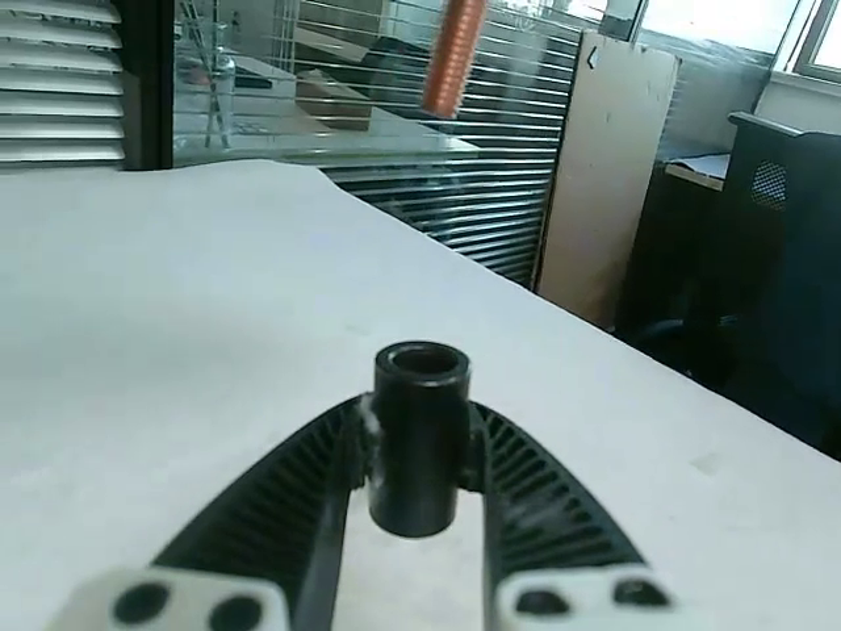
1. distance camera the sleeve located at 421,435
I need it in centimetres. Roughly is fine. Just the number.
11
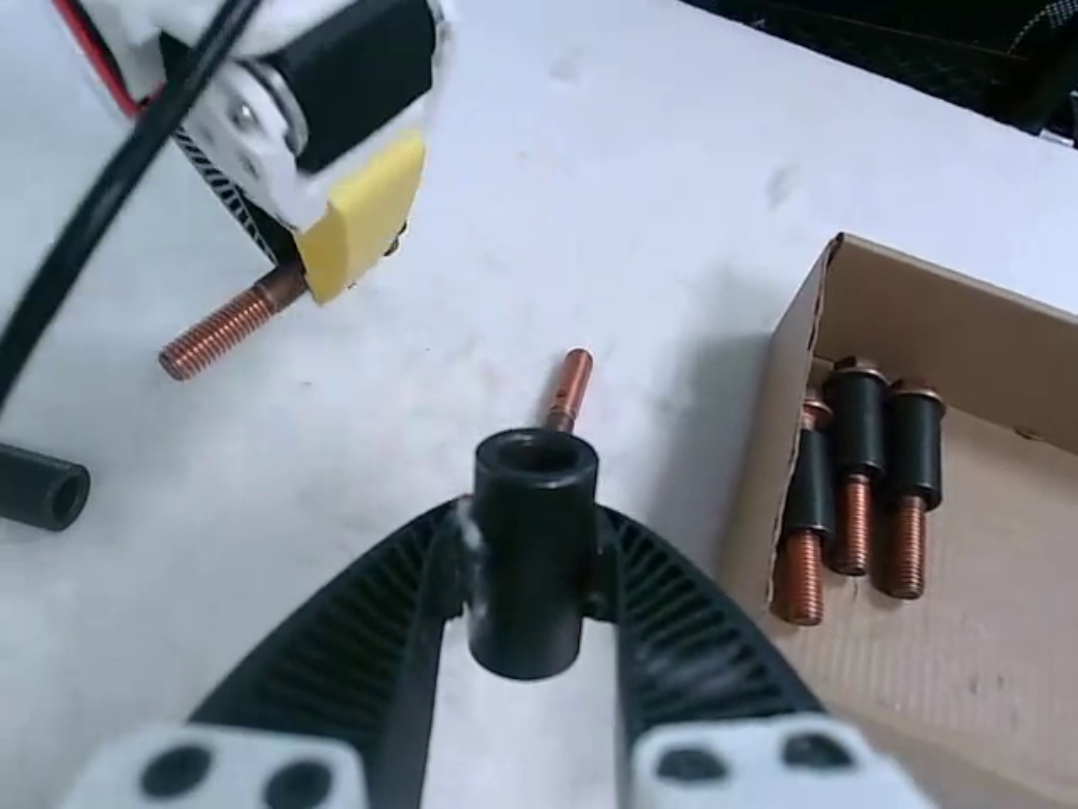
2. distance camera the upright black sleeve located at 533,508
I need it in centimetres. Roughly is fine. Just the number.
11
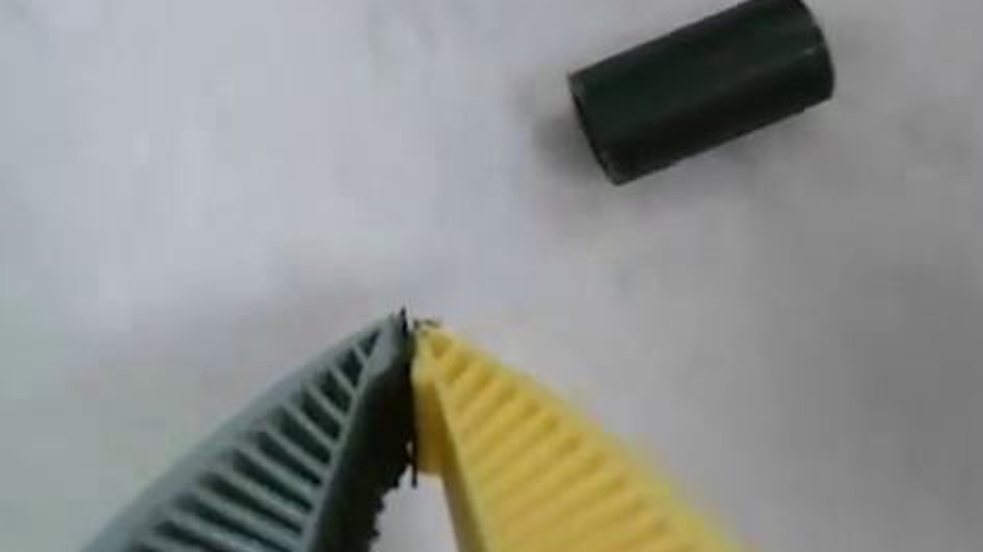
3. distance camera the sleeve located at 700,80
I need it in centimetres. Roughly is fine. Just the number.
13
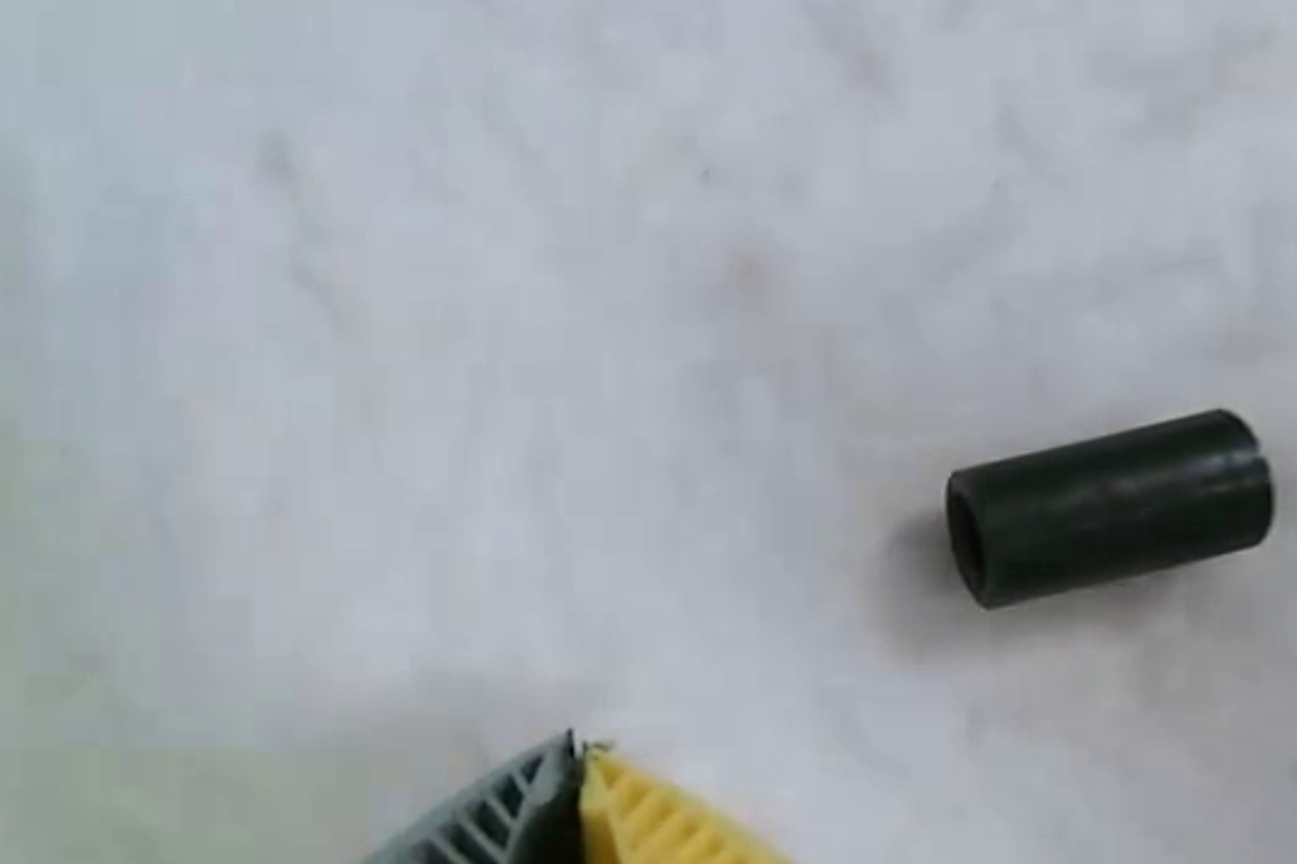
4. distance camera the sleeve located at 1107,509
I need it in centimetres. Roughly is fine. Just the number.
13
